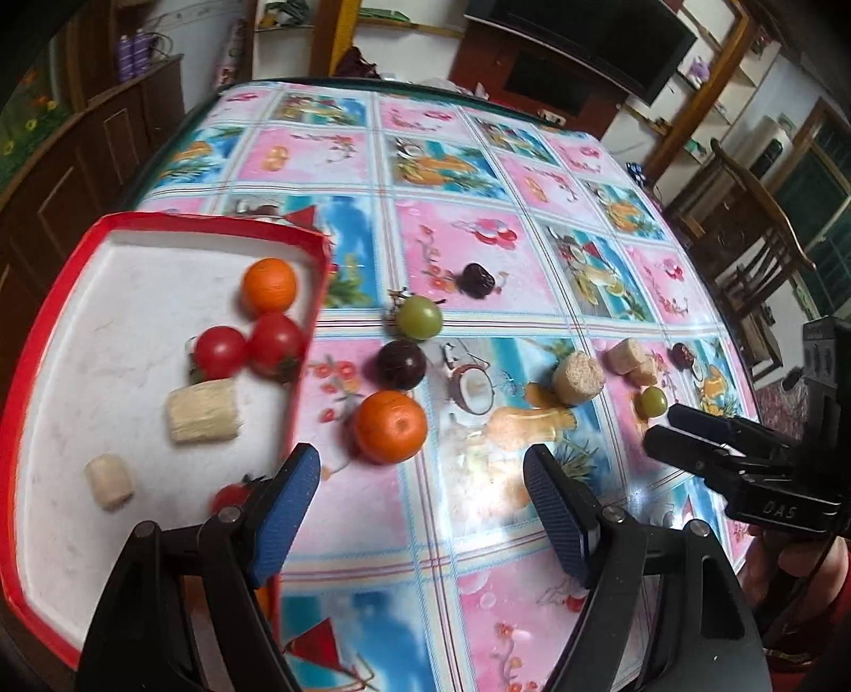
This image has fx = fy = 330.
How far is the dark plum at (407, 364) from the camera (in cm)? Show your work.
Actual span ≈ 2.7 cm
Opposite edges: (376, 364), (426, 364)
Apparent span = 426 - 376 = 50 px
Depth = focal length · actual span / apparent span = 330 · 2.7 / 50 = 17.8 cm
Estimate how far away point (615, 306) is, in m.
0.279
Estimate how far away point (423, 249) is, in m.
0.242
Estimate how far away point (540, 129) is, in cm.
47.8
